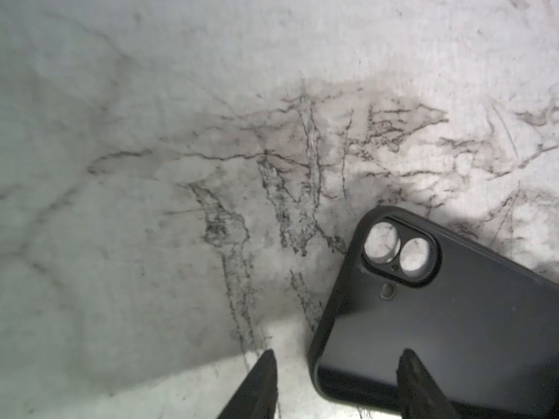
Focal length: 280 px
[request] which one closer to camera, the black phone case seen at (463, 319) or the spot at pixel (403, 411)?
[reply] The spot at pixel (403, 411), by the look of it.
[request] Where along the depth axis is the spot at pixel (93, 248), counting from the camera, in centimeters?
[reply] 10.2 centimeters.
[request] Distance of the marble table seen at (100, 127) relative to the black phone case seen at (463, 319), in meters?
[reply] Straight line: 0.158 meters.
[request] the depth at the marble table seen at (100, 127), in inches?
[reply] The marble table seen at (100, 127) sits about 4.0 inches away.
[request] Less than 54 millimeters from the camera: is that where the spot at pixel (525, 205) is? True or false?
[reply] False.
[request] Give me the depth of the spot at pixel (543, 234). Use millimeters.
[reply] 120 millimeters.
